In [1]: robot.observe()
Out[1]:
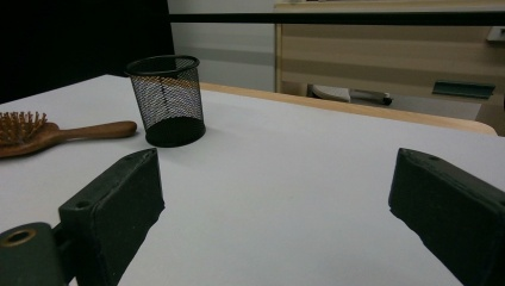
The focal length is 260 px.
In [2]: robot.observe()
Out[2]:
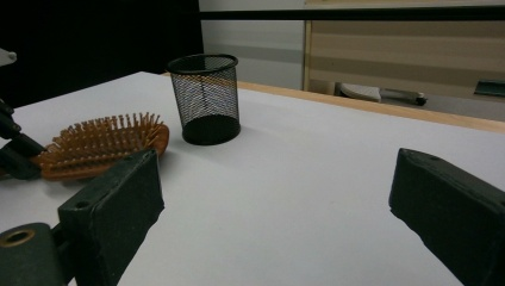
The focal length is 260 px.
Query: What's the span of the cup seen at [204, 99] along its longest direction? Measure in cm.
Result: Approximately 12.5 cm.
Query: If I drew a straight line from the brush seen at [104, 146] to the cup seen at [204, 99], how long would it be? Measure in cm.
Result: I get 12.8 cm.
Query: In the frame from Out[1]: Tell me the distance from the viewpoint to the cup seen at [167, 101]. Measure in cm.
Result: About 30.4 cm from the camera.
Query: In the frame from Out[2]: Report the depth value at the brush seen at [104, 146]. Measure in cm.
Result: 30.0 cm.
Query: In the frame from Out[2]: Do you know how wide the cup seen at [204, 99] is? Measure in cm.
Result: Around 7.5 cm, I'd say.
